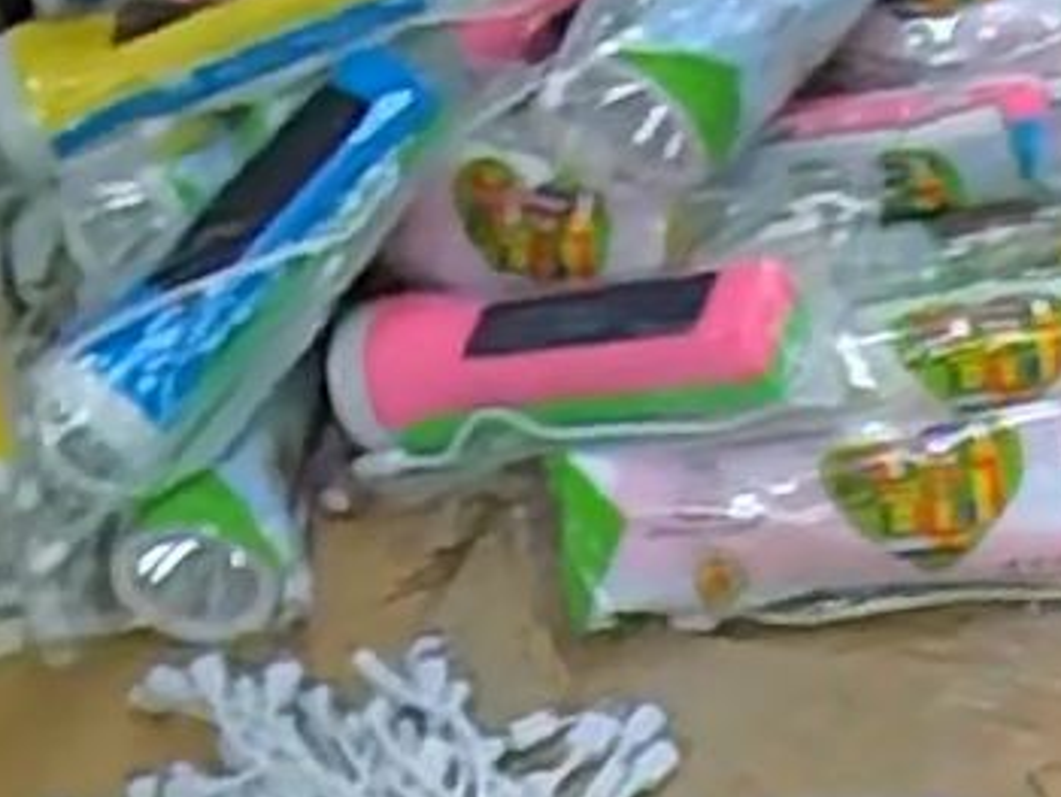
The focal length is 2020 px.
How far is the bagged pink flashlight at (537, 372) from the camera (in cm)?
65.3
